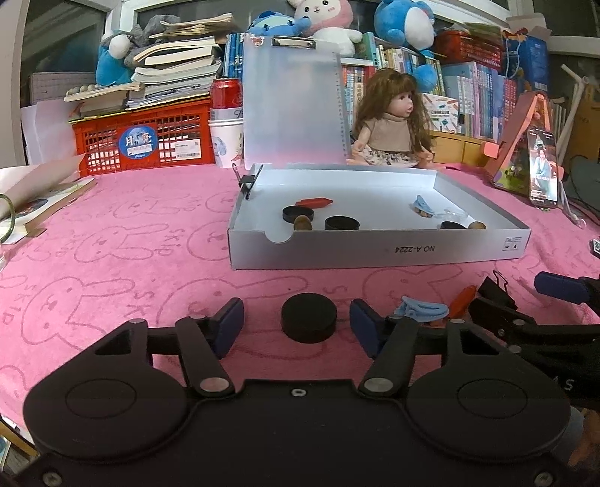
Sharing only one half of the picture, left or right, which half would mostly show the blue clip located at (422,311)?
right
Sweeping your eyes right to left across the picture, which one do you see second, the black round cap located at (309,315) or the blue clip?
the black round cap
